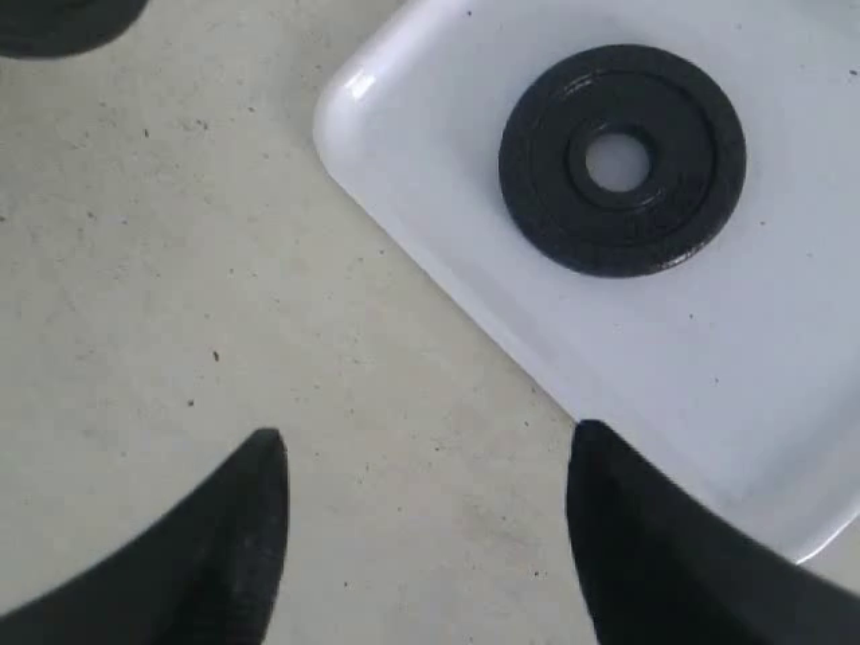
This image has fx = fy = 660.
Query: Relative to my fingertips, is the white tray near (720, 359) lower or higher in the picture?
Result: higher
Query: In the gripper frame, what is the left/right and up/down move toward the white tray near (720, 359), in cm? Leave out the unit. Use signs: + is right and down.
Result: [11, 4]
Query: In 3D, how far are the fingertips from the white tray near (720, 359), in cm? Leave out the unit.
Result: 18
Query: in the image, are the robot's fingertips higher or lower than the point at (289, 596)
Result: higher
